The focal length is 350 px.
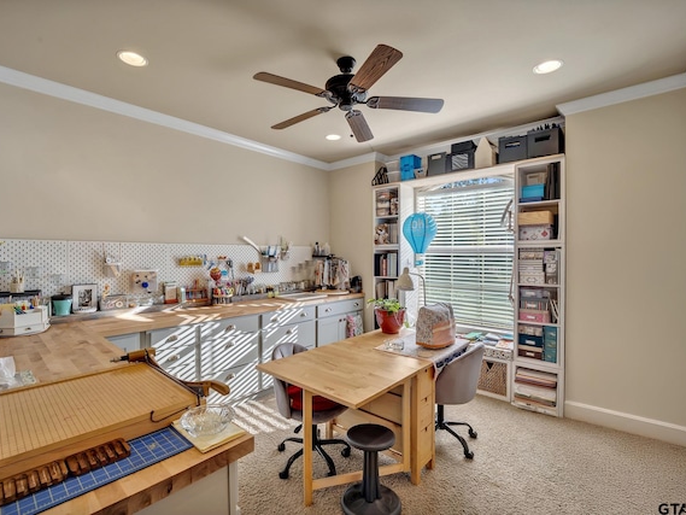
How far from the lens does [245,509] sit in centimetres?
186

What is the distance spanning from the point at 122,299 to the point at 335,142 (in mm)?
2619

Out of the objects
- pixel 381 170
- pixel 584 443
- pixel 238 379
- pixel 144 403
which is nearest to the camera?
pixel 144 403

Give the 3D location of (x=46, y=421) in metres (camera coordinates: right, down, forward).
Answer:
(-0.88, 0.48, 1.00)

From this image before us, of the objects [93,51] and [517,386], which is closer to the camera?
[93,51]

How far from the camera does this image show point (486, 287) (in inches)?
150

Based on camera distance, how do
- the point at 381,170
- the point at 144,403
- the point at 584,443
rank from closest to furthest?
the point at 144,403
the point at 584,443
the point at 381,170

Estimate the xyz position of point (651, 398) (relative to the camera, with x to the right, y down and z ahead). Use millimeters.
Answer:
(2301, 1053, 2644)

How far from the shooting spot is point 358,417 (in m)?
2.34

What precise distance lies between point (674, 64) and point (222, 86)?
122 inches

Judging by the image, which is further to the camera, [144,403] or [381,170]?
[381,170]

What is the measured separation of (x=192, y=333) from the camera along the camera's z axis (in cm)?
275

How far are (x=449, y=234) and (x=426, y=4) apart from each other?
263 centimetres

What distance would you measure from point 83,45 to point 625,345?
428cm

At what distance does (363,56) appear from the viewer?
7.24 ft

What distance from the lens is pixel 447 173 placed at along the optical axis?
3.72 m

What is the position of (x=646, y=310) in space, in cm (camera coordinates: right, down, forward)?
(228, 40, 265)

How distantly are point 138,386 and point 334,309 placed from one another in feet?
9.24

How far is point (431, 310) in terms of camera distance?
2.37m

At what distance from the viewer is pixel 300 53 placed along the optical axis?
85.6 inches

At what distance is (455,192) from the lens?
157 inches

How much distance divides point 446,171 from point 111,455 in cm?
362
